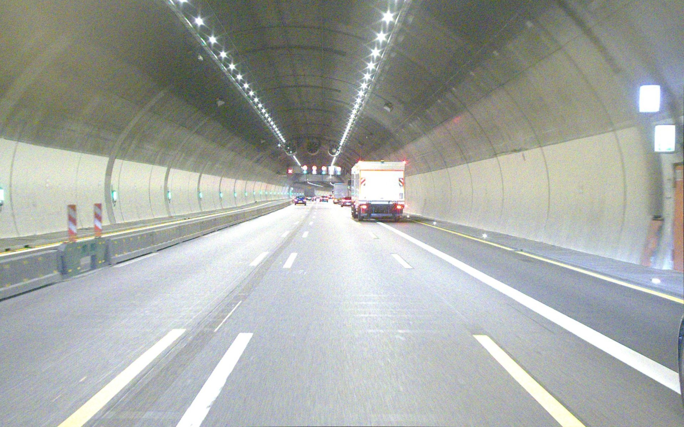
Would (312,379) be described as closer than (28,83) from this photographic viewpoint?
Yes

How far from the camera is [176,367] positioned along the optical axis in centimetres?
1081

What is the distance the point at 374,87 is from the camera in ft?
224

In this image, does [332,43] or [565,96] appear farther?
[332,43]

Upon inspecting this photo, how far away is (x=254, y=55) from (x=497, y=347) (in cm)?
4485

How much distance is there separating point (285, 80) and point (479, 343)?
58.7 meters

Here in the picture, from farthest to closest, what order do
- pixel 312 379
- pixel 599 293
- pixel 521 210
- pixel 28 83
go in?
pixel 521 210 → pixel 28 83 → pixel 599 293 → pixel 312 379

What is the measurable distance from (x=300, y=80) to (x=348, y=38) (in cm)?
2206

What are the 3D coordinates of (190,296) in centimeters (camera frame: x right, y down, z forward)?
(-220, 129, 1800)

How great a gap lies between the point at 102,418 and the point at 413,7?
29.4 metres

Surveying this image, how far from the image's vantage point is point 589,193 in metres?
33.8

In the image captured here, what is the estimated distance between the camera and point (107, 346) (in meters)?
12.3

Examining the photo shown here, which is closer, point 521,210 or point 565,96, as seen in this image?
point 565,96

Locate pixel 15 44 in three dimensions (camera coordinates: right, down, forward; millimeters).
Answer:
(-8242, -4158, 31049)

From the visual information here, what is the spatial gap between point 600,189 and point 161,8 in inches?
577

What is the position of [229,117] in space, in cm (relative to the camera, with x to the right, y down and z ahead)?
(-710, -588, 7839)

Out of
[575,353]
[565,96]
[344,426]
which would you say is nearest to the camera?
[344,426]

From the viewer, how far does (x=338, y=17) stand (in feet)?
147

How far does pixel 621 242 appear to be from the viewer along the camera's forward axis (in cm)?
2909

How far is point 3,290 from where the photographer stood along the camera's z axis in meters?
16.3

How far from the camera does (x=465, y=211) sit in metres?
65.1

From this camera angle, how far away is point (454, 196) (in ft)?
237

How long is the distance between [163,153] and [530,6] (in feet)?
133
